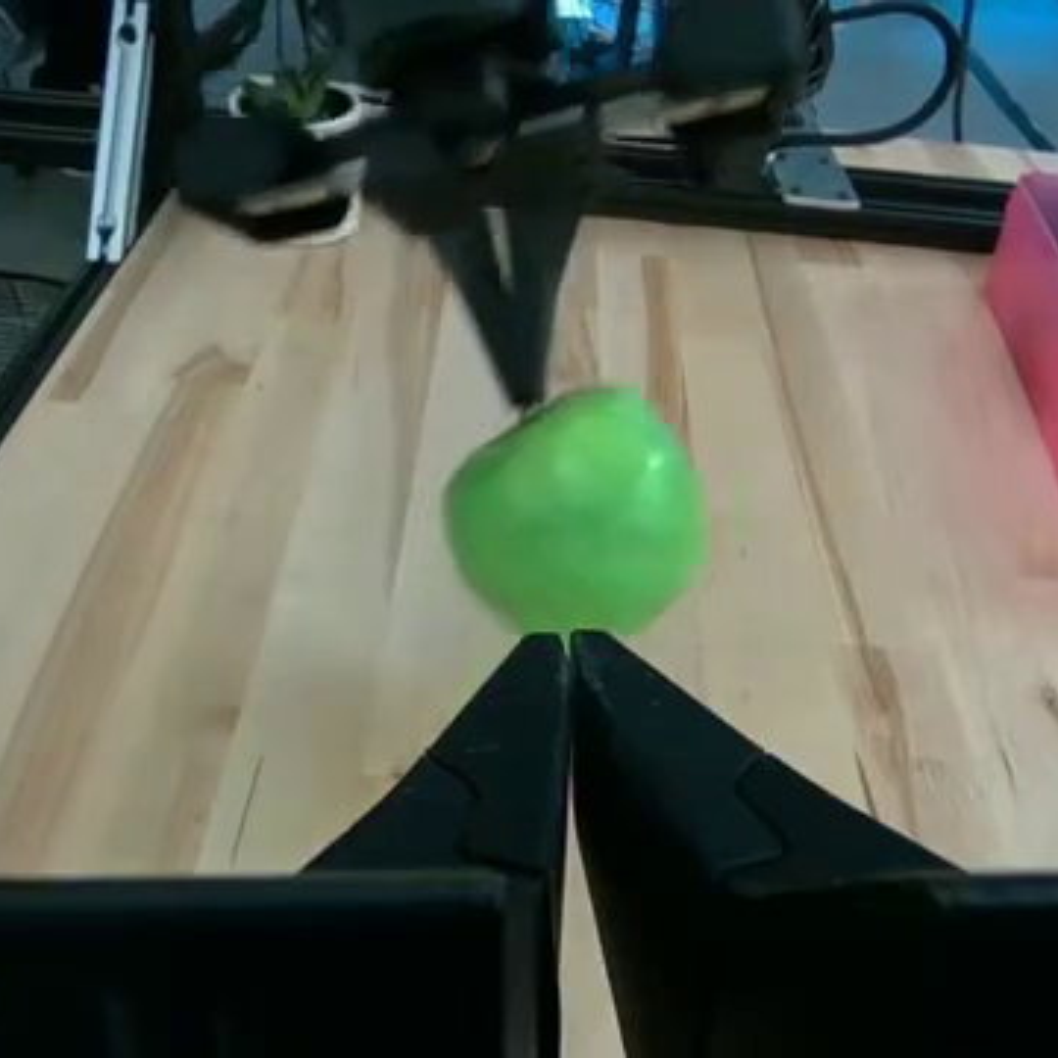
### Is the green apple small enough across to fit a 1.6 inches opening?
No.

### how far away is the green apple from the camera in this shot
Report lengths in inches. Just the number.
11

